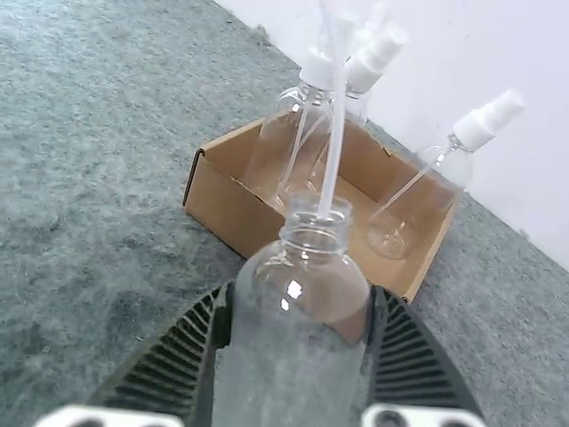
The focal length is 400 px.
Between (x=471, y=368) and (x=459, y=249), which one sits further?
(x=459, y=249)

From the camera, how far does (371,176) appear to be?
0.359m

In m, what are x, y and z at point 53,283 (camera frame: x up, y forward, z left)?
(-0.036, 0.210, 0.125)

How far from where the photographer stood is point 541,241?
427 mm

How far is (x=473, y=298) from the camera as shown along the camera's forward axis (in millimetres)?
326

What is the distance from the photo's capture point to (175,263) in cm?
24.6

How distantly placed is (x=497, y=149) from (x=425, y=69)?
0.381 feet

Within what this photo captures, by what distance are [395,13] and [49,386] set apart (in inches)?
17.89

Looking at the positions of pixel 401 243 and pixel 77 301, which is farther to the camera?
pixel 401 243

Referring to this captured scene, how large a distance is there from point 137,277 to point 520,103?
0.247 metres

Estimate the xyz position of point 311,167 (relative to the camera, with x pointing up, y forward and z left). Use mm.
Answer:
(33, 286, -13)

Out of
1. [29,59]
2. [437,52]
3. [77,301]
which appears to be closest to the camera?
[77,301]

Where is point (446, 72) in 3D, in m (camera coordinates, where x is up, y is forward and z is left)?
(0.151, 0.430, -0.164)

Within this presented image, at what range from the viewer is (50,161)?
26.3 centimetres

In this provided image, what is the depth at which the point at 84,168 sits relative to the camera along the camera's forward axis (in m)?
0.270

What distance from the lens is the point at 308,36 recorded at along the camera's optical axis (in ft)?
1.671

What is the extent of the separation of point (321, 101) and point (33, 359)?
198 millimetres

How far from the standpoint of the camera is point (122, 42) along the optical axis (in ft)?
1.310

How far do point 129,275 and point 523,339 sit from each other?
0.957 ft

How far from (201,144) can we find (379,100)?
0.806 ft

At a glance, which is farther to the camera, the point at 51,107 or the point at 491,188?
the point at 491,188

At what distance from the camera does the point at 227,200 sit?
0.254 metres

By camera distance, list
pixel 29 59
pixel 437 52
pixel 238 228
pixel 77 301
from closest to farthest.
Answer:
pixel 77 301 → pixel 238 228 → pixel 29 59 → pixel 437 52
